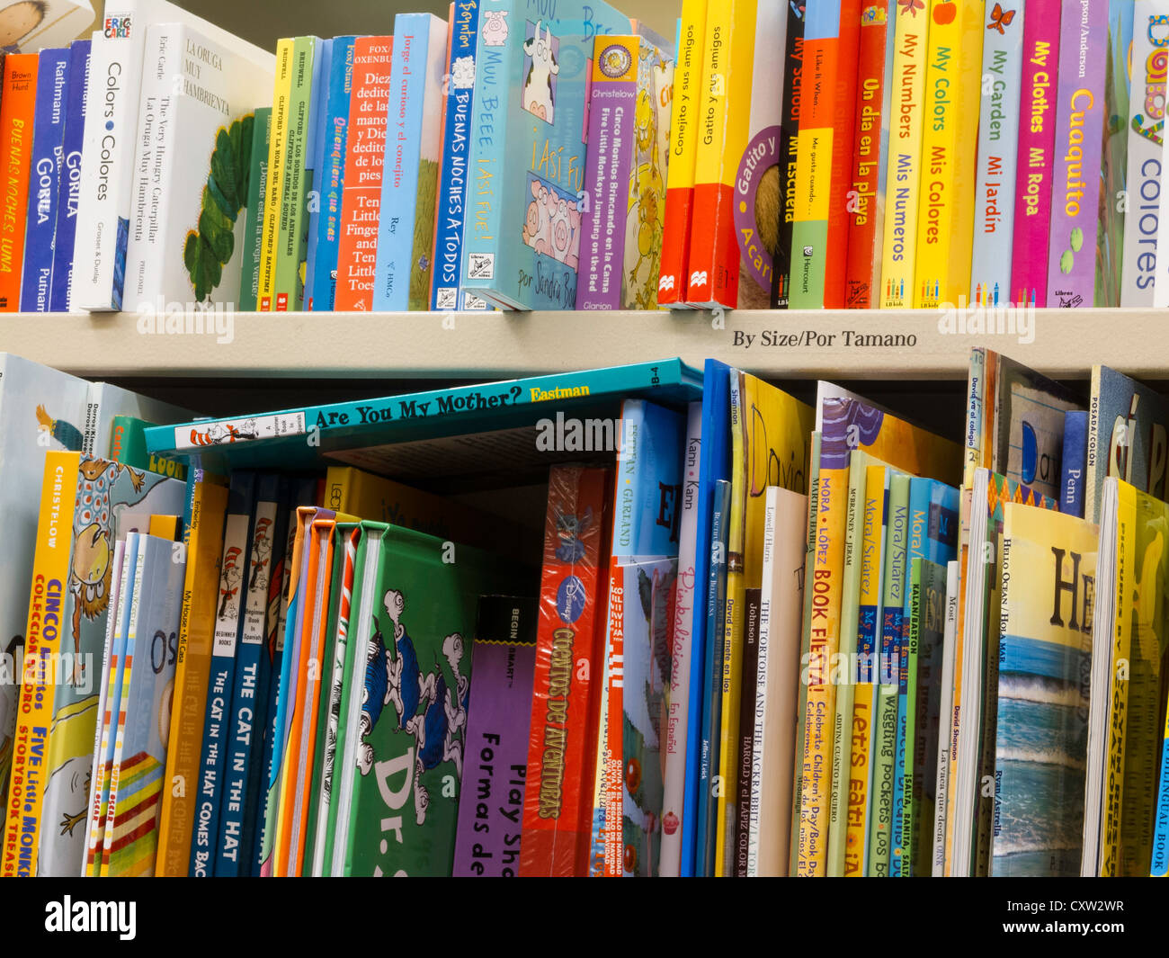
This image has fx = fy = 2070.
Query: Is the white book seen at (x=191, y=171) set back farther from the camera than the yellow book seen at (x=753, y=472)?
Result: Yep
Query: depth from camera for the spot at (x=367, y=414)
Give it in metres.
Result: Around 0.901 m
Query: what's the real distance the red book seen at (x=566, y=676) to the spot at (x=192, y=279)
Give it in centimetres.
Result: Around 29.0 cm
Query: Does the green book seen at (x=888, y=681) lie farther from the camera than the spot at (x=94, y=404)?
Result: Nope
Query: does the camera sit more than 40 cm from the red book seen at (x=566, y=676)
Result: Yep
